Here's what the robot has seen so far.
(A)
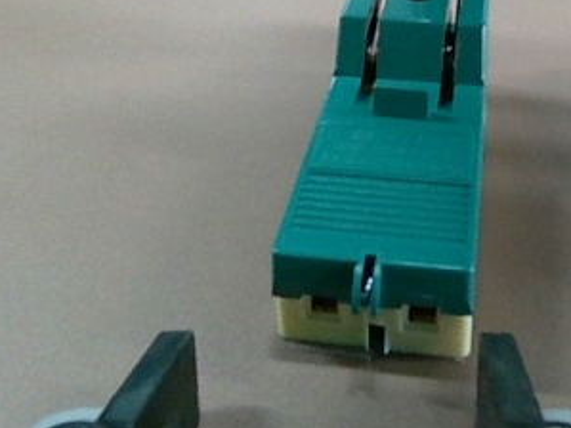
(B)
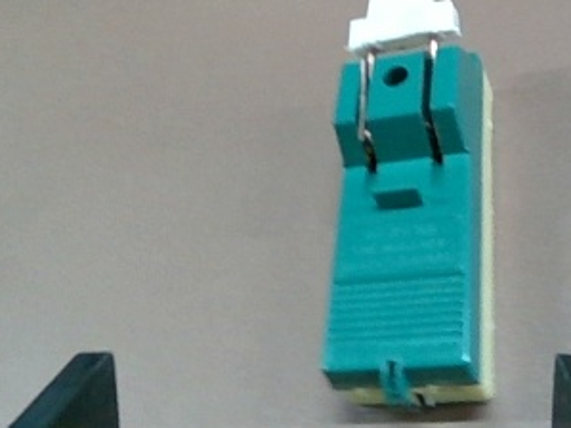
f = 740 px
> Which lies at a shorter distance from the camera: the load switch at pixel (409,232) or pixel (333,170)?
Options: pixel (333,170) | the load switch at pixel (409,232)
the load switch at pixel (409,232)
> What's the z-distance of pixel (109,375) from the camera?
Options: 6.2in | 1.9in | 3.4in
6.2in
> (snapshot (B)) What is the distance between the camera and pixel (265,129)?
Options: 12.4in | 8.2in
12.4in
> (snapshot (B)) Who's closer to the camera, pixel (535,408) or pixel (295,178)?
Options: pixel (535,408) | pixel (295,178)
pixel (535,408)
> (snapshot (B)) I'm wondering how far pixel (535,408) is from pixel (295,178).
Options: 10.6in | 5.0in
5.0in
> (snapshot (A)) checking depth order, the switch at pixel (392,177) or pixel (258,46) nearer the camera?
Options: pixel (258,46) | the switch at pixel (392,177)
the switch at pixel (392,177)
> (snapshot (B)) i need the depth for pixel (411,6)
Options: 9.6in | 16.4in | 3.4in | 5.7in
9.6in
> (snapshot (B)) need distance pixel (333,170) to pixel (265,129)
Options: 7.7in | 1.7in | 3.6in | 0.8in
1.7in
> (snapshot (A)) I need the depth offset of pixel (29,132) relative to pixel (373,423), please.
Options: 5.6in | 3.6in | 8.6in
3.6in
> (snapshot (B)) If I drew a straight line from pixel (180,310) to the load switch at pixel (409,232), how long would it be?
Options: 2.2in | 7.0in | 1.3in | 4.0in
4.0in
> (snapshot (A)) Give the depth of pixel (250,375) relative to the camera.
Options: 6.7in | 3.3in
6.7in
